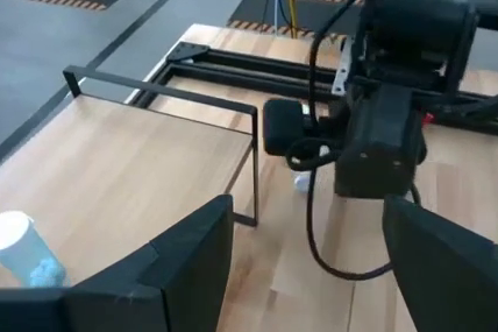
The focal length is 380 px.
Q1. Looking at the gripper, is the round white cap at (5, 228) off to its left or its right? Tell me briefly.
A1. The round white cap at (5, 228)? left.

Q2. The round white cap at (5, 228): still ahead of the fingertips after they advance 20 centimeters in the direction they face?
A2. no

